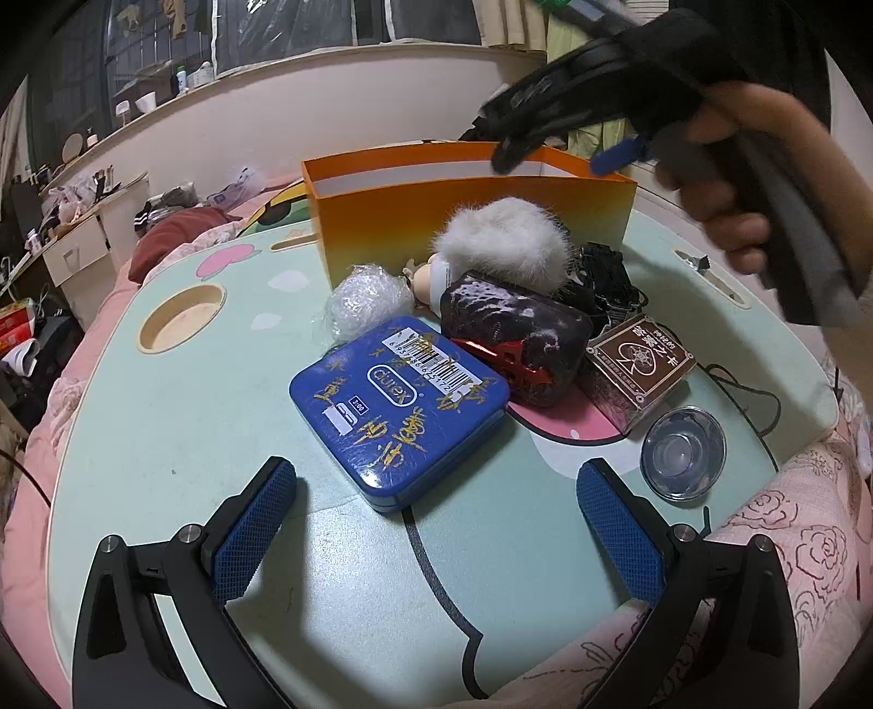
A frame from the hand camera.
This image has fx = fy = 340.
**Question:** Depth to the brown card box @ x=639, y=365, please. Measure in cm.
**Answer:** Around 12.6 cm.

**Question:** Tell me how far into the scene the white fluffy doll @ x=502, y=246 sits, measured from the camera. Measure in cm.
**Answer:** Looks like 12.2 cm.

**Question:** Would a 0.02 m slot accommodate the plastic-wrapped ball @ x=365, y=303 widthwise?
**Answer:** No

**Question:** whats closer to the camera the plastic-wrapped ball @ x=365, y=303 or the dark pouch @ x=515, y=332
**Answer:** It's the dark pouch.

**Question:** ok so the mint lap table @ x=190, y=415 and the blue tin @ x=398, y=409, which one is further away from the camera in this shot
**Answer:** Probably the mint lap table.

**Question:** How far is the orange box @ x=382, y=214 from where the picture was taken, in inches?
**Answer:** That's 6.0 in.

